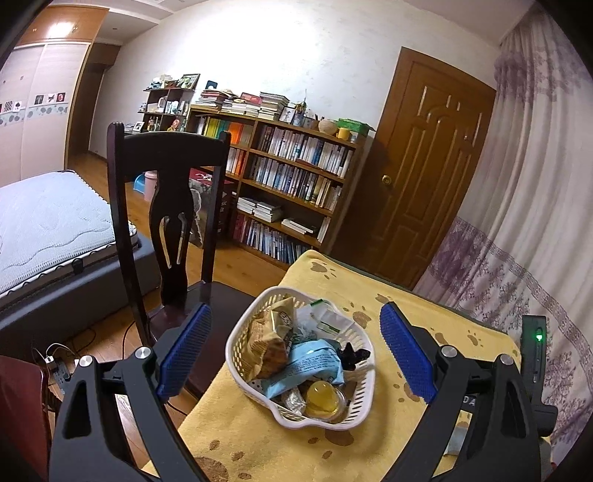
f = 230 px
camera to the white plastic basket distance pls
Measure in centimetres. Tell me briefly. Roughly 20.1 cm.
Can you tell how far the dark wooden chair at column 167, row 208 is from the camera? Measure in centimetres. Tell me briefly. It's roughly 54.2 cm from the lens.
What's the camera's distance to the point at column 243, row 54? Measure in centimetres. Tell me briefly. It's 166.2 cm away.
Based on this photo, what's the distance between the yellow jelly cup at column 321, row 399 and the point at column 478, row 331? Measure in centimetres. Tell me briefly. roughly 58.9 cm
